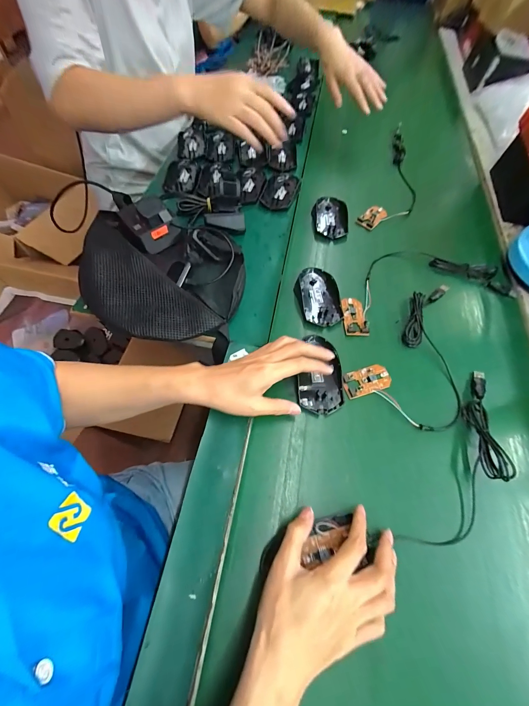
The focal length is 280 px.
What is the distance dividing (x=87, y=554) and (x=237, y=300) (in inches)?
12.83

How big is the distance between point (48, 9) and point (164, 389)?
609mm

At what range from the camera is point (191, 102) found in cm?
43.4

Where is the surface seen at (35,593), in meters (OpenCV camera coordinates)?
(-0.127, 0.134, 0.155)

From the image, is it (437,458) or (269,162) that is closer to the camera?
(437,458)

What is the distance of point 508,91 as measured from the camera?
72.6 cm

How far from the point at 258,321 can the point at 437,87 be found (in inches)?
51.99

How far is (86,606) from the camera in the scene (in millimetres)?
180

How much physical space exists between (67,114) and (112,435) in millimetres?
636

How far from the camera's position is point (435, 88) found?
1.058 metres

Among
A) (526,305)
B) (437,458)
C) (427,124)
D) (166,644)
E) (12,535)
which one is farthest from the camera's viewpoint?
(427,124)

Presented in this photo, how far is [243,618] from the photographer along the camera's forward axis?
0.903ft

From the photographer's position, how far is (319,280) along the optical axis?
46.8 centimetres

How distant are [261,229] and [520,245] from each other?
455 mm

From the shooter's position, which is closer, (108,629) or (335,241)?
(108,629)

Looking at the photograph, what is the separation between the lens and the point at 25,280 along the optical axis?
0.931 meters

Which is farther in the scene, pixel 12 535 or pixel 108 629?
pixel 108 629

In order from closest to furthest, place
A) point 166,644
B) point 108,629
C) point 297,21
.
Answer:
point 108,629 < point 166,644 < point 297,21

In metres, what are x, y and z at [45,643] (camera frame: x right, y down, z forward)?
(-0.121, 0.161, 0.154)

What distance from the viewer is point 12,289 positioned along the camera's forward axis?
953 millimetres

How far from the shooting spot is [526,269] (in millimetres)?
480

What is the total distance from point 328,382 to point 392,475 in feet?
0.458

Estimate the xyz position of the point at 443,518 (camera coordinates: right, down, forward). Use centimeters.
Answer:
(20.6, 19.0, 32.1)
